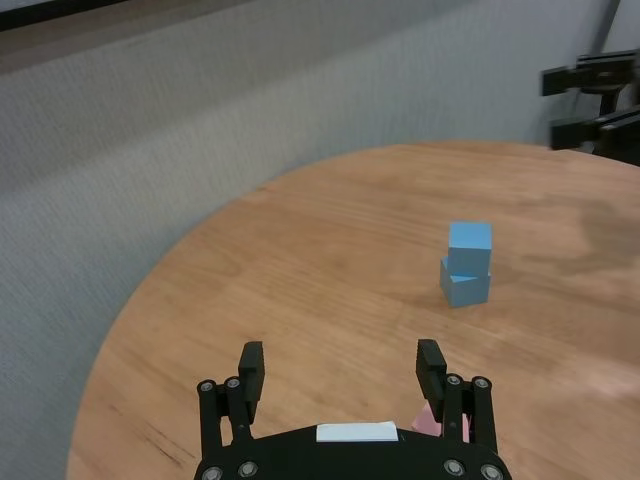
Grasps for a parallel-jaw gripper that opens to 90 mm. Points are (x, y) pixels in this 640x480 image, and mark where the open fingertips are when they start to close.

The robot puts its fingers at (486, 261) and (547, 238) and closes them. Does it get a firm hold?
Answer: No

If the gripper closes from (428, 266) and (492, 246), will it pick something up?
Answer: Yes

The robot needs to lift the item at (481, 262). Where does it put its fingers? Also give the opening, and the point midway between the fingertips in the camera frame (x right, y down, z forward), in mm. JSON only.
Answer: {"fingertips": [[428, 260], [503, 268]], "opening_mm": 57, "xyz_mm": [120, 16, 313]}

